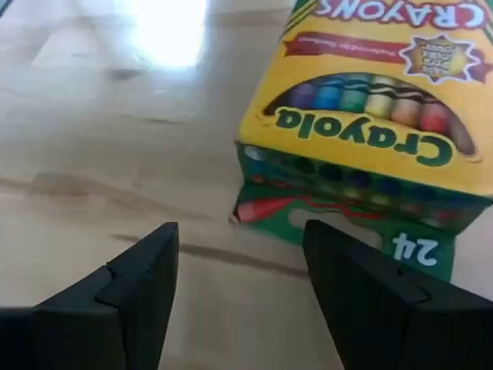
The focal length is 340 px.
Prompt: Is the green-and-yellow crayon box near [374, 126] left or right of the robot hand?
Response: Right.

